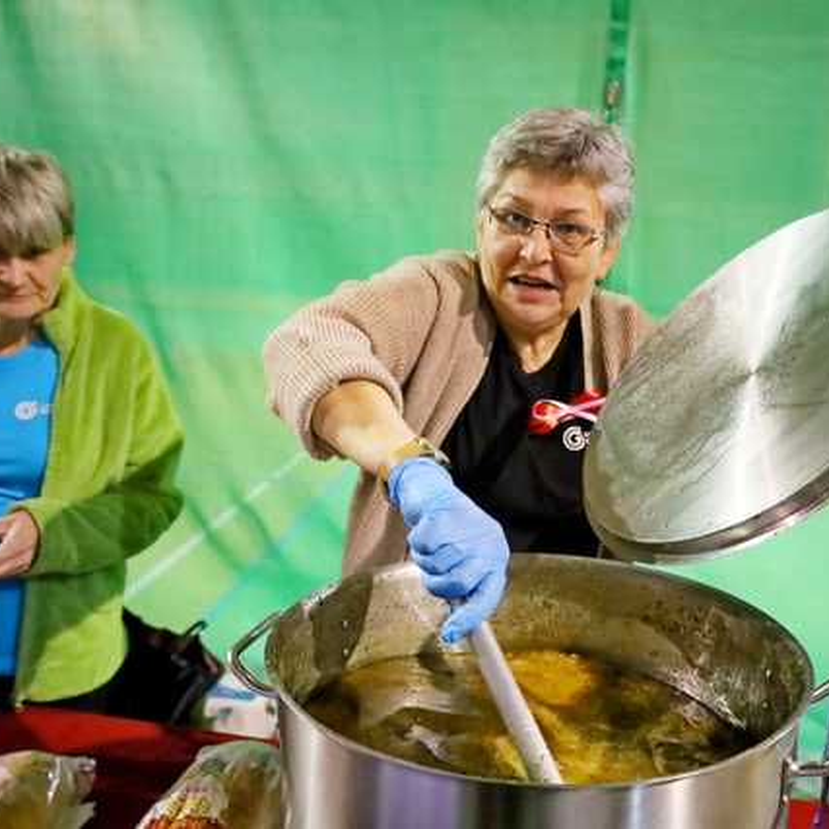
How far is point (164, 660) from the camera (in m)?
2.027
